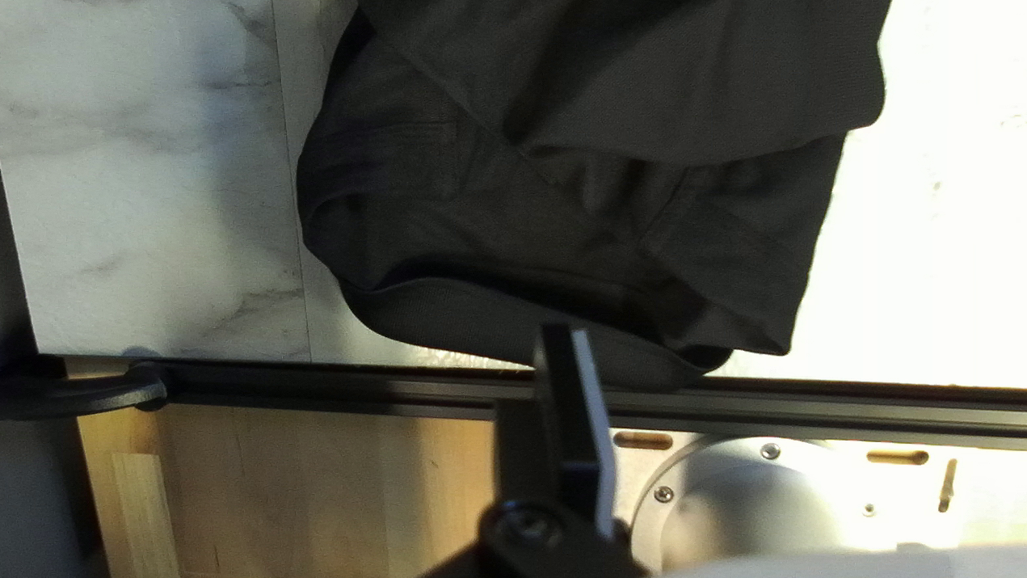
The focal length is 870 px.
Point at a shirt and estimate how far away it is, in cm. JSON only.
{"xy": [653, 103], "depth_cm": 33.2}
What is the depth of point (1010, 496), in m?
0.41
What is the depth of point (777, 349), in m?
0.36
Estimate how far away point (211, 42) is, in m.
0.40
